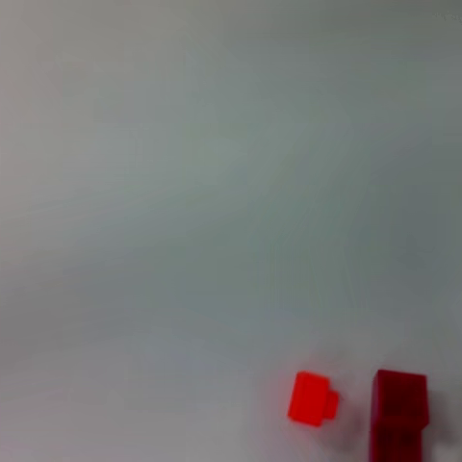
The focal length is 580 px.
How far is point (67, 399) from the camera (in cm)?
20.1
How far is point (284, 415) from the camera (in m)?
0.199
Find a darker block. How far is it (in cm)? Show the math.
Position in the image: (400, 405)
Opposite edges: (371, 415), (429, 418)
Apparent span = sqrt((429 - 371)**2 + (418 - 415)**2) = 58 px
Actual span ~ 1.8 cm
Depth = focal length * actual span / apparent span = 580 * 1.8 / 58 = 18.0 cm
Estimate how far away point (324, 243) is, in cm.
21.5
